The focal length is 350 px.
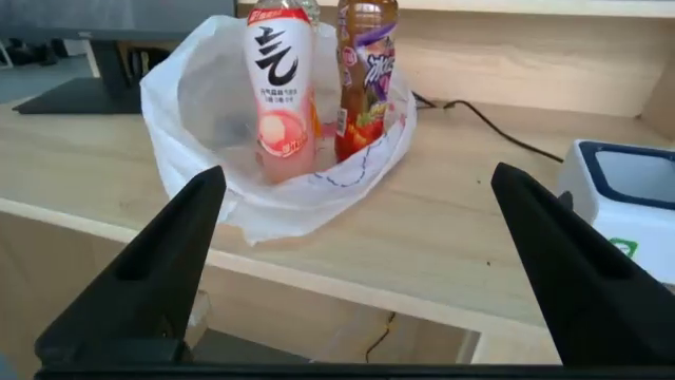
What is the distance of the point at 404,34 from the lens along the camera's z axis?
1.931 feet

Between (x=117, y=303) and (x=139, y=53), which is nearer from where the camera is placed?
(x=117, y=303)

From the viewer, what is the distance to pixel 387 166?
350 mm

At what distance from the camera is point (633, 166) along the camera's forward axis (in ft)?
0.959

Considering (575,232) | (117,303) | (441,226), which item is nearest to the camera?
(117,303)

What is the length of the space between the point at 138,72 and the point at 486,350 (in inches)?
28.58

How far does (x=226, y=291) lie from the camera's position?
109.1 centimetres

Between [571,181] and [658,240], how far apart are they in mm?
90

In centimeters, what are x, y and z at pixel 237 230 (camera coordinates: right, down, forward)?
(-8.3, 3.5, 29.5)

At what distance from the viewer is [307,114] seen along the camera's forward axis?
0.345 metres

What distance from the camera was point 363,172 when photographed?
0.342 meters

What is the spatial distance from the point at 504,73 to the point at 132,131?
1.921 ft

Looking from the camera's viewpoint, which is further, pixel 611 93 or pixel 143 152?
pixel 611 93

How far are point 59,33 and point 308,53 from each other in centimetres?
51.9

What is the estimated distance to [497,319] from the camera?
22.6 cm

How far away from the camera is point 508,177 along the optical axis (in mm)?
115

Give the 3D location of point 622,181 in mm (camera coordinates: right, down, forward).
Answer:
(237, -7, 290)

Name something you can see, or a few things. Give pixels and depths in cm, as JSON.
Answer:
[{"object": "bag", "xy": [211, 137], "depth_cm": 42.3}, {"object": "scanner", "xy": [623, 201], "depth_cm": 24.8}]
